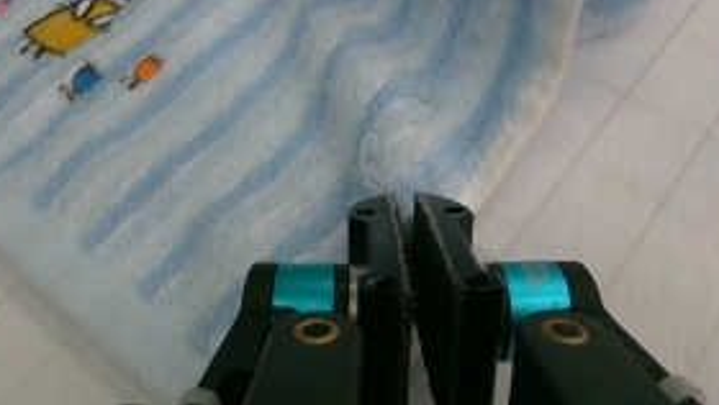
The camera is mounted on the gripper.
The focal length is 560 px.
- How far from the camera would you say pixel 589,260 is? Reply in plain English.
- The distance between the lens and pixel 589,260 is 11.4 cm.
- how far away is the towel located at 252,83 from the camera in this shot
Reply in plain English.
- The estimated depth of the towel located at 252,83 from the camera is 14.5 cm.
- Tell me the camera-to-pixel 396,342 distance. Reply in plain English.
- In this image, the depth of pixel 396,342 is roughly 7.6 cm.
